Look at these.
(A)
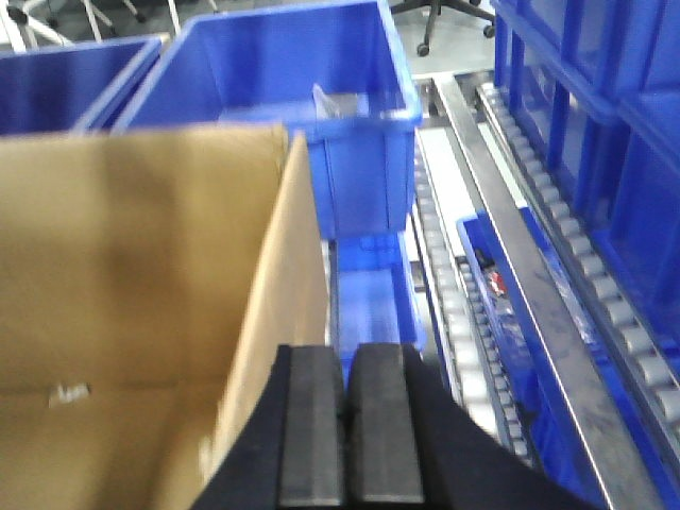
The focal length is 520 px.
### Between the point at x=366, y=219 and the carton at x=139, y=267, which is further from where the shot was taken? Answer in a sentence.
I think the point at x=366, y=219.

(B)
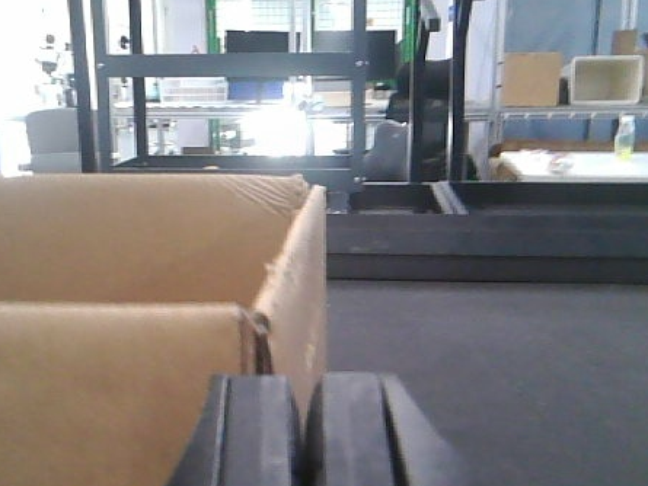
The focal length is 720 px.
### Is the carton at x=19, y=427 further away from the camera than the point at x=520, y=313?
No.

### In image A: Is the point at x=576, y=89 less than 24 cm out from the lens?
No.

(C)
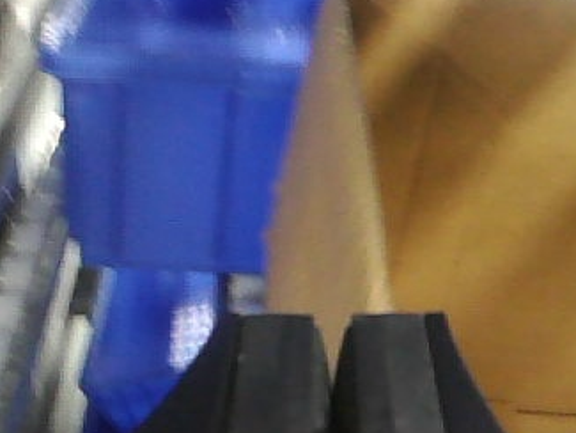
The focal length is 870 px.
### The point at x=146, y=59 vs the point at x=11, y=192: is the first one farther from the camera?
No.

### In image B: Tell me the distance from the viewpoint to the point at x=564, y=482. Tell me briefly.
Somewhere near 56.1 cm.

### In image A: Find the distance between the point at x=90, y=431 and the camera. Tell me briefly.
Around 43.6 cm.

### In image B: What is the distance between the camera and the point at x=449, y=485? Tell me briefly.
Close to 8.4 cm.

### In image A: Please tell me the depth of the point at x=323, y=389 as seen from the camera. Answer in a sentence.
It's about 10.1 cm away.

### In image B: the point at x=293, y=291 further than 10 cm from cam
Yes.

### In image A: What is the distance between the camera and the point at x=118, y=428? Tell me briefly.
About 43.4 cm from the camera.

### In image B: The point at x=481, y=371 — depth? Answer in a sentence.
I'd estimate 74.6 cm.

